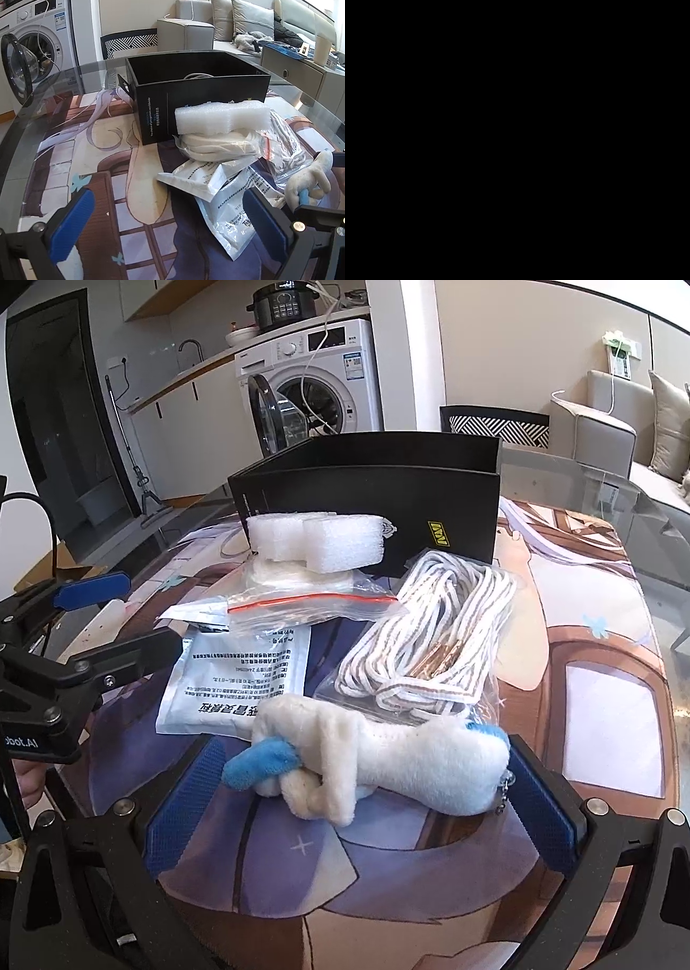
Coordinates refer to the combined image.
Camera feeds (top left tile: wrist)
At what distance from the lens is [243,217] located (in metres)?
0.127

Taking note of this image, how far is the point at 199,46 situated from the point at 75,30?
77.5 centimetres

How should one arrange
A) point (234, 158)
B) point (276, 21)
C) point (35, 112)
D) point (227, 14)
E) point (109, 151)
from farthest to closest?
point (276, 21) → point (227, 14) → point (35, 112) → point (109, 151) → point (234, 158)

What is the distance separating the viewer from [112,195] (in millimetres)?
154

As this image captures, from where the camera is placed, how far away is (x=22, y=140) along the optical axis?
210mm

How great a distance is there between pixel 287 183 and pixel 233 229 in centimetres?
6.6

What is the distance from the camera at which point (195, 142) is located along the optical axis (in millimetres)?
165

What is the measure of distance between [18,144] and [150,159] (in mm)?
224

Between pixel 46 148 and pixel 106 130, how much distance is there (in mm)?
91

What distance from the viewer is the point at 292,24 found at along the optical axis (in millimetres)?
1450

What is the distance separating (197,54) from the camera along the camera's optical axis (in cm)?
26.9

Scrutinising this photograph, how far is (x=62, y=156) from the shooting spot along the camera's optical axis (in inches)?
7.38

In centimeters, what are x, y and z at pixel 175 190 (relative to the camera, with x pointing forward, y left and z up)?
(16.1, -0.2, -4.7)

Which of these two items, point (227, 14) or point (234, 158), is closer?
point (234, 158)

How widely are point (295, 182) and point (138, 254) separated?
14.6cm

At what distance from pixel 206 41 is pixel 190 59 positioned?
0.774 meters

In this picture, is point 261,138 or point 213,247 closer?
point 213,247

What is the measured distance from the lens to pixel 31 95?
34.8 cm

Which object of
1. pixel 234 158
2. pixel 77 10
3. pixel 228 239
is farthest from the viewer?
pixel 77 10

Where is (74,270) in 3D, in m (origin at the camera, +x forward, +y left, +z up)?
(0.094, 0.076, -0.103)

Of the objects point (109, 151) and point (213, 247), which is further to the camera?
point (109, 151)

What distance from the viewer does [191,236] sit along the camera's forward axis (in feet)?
0.412

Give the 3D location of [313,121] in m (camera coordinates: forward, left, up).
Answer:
(0.256, -0.269, 0.035)
